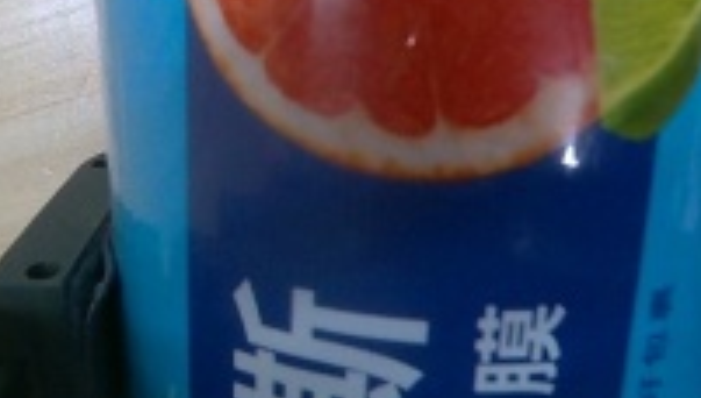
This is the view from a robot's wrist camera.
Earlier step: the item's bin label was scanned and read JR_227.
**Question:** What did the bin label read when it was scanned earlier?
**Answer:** JR_227

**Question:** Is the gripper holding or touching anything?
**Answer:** A dark part at the left edge, probably a gripper finger, is right beside the blue package, but it's not clear whether it is gripping it.

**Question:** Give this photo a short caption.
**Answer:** Blue package with citrus fruit pictures

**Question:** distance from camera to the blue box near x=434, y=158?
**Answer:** 55mm.

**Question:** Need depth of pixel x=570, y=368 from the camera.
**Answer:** 62mm.

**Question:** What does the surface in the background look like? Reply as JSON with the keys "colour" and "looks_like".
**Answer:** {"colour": "light beige", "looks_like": "wood"}

